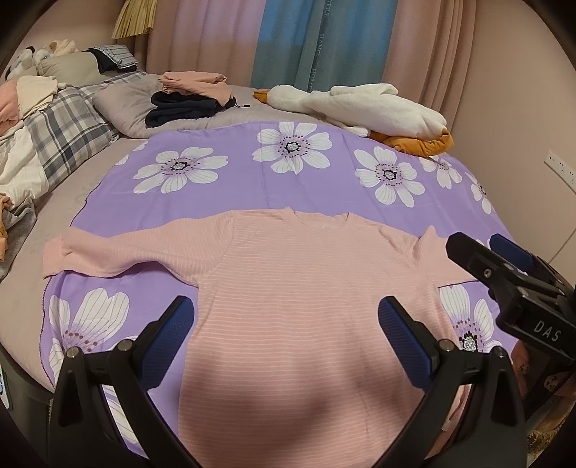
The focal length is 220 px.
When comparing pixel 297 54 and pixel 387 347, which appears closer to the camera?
pixel 387 347

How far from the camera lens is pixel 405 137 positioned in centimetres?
66.9

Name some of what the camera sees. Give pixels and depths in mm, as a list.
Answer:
- pink striped long-sleeved shirt [298,288]: 289 mm
- purple flowered sheet [288,180]: 506 mm

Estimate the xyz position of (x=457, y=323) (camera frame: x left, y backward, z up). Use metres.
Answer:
(-0.285, -0.269, -0.148)

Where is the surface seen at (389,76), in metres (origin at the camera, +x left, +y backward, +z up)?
(-0.659, -1.057, 1.038)

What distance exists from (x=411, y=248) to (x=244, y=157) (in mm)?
466

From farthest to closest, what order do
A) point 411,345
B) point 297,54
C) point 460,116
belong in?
1. point 460,116
2. point 297,54
3. point 411,345

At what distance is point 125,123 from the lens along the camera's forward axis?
56.8cm

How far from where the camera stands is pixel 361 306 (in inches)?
11.00

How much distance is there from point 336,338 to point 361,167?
49.0 centimetres

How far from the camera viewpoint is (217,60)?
3.366 ft

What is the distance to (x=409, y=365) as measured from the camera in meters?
0.069

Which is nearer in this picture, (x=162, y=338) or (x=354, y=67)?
(x=162, y=338)

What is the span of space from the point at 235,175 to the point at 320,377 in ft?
1.459

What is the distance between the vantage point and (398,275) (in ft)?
1.082

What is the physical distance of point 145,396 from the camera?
4.2cm

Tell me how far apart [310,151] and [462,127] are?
145.9cm

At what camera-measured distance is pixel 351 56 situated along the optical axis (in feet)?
3.298
